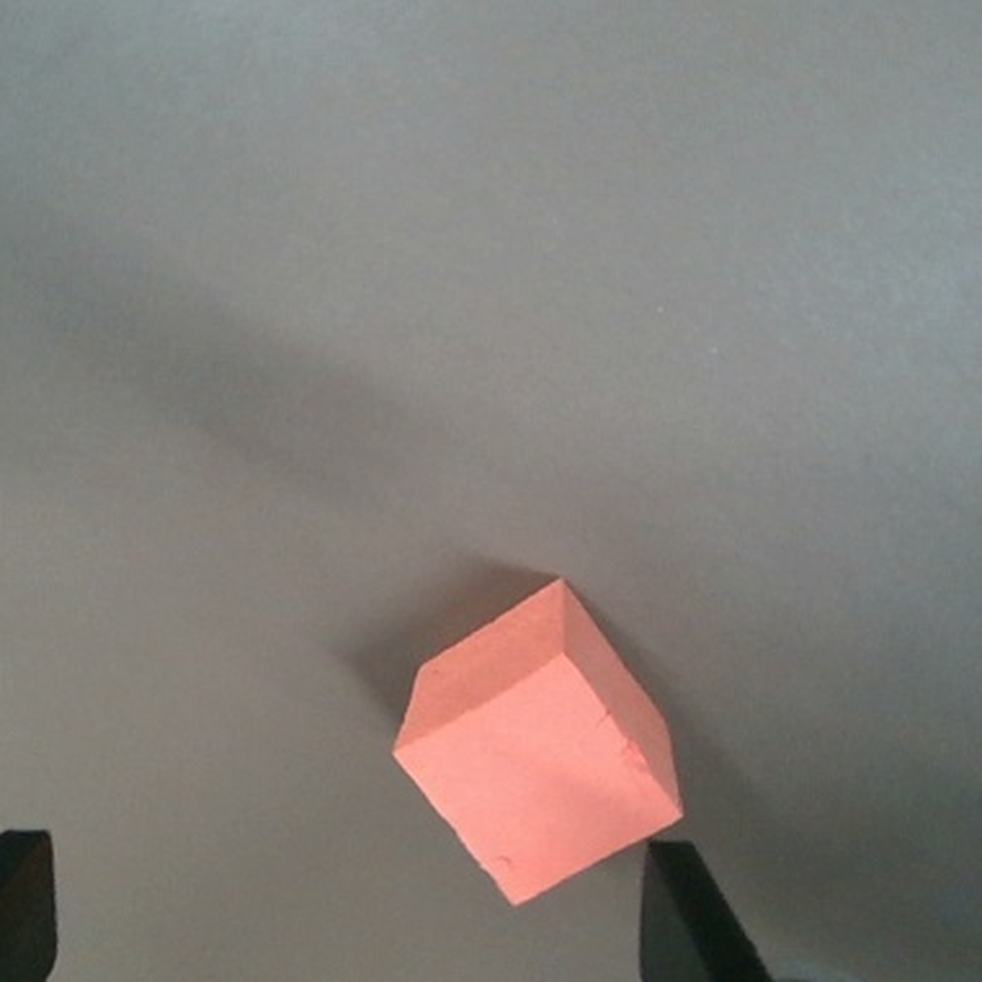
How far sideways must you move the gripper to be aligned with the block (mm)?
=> right 44
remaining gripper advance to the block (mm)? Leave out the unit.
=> 114
